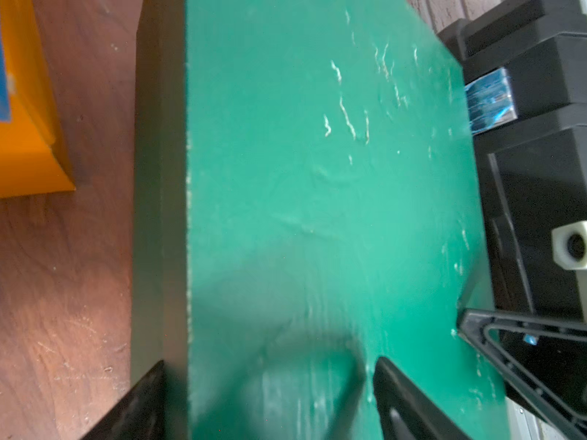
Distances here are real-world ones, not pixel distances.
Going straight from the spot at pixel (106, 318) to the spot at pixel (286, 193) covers 15.9 cm.
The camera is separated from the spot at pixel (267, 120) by 8.6 cm.
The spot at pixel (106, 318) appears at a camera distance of 15.7 cm.
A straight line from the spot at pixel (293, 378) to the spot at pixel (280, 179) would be 6.3 cm long.
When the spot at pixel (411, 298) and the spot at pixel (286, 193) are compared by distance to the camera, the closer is the spot at pixel (286, 193).
